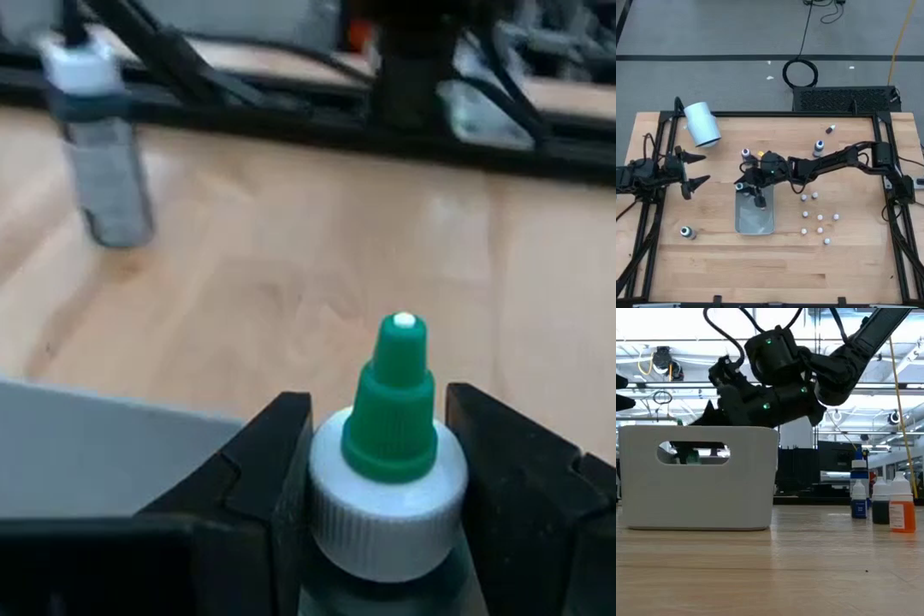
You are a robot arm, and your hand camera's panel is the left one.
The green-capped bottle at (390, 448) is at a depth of 8.2 centimeters.
